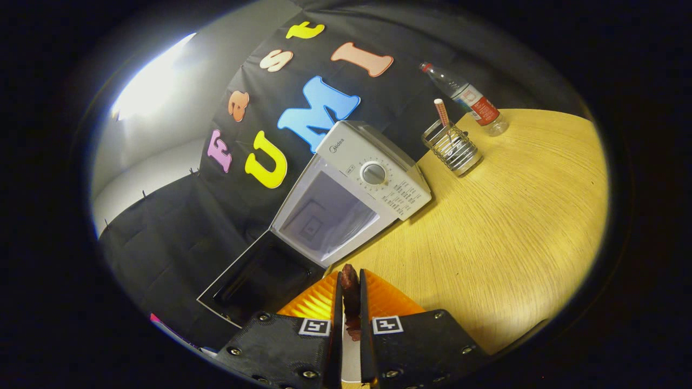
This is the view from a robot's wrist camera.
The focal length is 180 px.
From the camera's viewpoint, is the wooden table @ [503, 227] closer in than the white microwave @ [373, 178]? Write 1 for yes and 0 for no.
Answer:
1
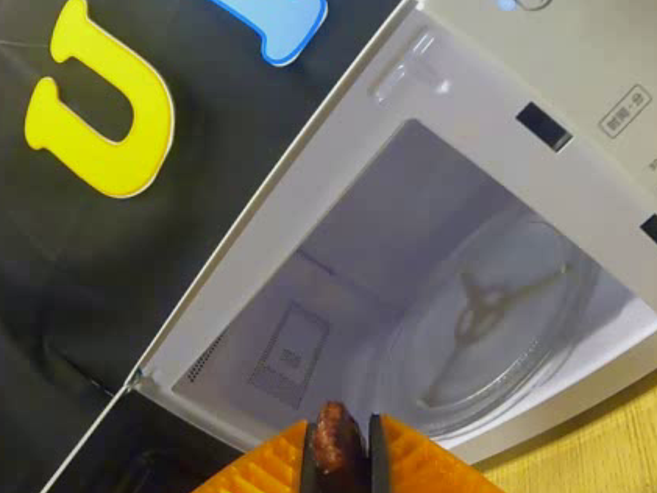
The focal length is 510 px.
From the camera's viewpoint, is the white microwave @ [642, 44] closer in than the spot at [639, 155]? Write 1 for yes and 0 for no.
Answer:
1
